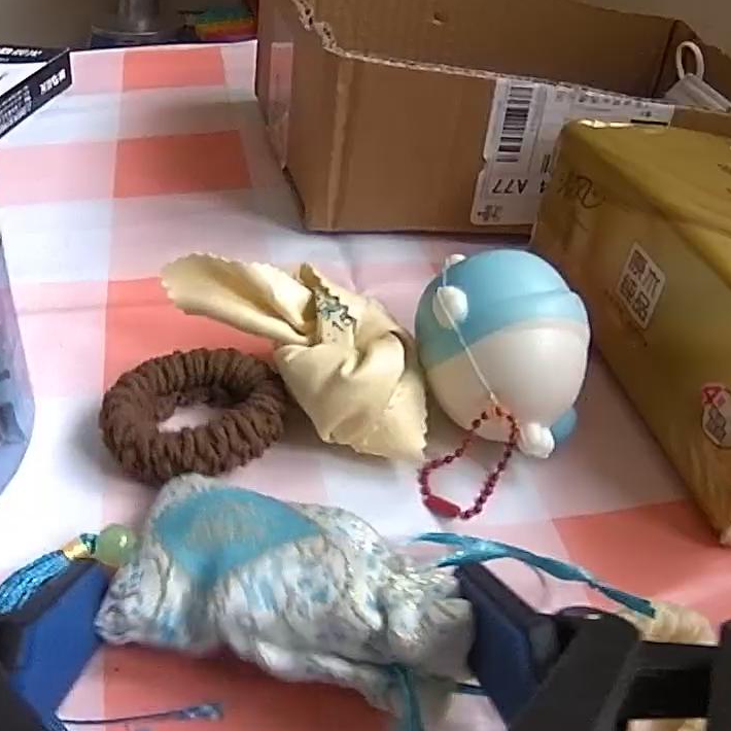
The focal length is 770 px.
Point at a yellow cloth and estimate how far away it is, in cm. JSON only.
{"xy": [331, 351], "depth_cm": 18.8}
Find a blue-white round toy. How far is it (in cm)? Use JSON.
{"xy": [500, 341], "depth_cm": 17.9}
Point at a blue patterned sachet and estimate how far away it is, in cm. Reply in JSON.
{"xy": [278, 588], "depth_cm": 13.2}
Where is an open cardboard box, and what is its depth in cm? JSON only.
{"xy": [423, 135], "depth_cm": 24.4}
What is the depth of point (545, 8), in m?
0.339
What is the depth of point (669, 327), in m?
0.192
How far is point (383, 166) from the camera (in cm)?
25.1
